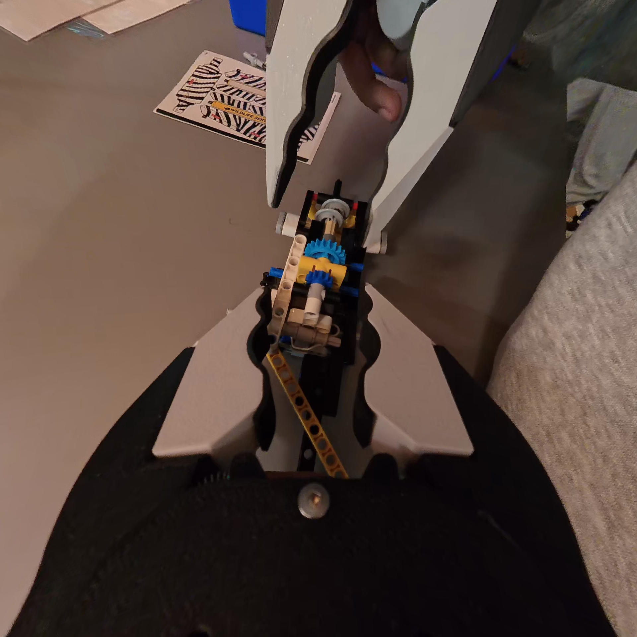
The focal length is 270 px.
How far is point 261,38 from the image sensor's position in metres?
0.293

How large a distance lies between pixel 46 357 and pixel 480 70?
10.11 inches

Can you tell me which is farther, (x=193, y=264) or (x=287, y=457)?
(x=193, y=264)

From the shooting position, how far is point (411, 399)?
0.246 feet

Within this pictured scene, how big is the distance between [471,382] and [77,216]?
261 mm

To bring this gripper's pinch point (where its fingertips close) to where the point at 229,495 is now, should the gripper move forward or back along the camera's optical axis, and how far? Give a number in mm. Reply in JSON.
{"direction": "back", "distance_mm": 102}

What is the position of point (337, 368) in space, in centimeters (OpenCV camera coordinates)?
(1.1, 2.9, 15.5)

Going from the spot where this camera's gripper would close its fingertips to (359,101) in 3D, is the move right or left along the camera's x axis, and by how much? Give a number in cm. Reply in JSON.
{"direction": "right", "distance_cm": 4.1}

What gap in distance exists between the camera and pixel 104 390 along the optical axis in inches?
6.01

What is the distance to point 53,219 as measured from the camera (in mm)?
188

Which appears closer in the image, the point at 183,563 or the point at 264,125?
the point at 183,563

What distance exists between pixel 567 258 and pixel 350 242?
110 millimetres

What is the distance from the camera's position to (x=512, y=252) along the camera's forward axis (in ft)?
0.735

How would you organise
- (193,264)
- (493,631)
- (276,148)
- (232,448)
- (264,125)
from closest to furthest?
(493,631) → (232,448) → (276,148) → (193,264) → (264,125)

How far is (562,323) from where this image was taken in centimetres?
12.7

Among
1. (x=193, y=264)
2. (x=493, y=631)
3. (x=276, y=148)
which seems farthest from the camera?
(x=193, y=264)

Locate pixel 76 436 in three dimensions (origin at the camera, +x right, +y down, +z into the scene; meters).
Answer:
(-0.130, 0.063, 0.143)

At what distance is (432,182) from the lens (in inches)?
9.59

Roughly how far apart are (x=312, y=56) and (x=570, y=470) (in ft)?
0.675

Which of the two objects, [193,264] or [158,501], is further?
[193,264]

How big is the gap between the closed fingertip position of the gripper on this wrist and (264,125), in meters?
0.193

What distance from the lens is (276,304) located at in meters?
0.141

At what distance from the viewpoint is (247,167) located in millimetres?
225

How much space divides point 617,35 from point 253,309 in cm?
28.4

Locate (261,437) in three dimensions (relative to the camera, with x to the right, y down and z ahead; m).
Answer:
(-0.015, 0.033, 0.073)

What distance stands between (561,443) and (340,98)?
1.077 ft

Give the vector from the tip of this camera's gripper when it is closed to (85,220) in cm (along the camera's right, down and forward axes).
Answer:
(-16.6, -5.5, 3.7)
